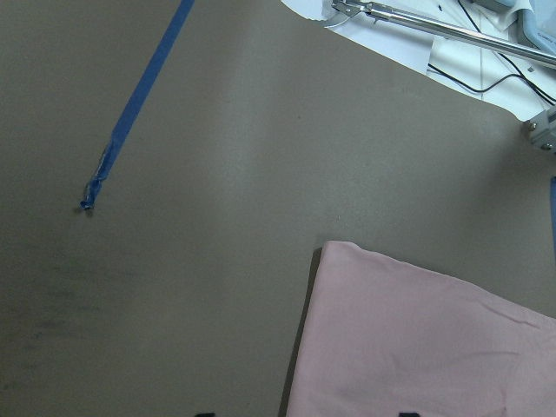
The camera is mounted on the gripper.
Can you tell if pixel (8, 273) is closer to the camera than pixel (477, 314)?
yes
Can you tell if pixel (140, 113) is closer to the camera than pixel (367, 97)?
yes
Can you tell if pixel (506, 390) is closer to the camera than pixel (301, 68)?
yes
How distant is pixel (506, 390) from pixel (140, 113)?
about 343 millimetres
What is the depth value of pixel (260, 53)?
about 354 millimetres
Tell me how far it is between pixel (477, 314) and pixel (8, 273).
about 330 millimetres
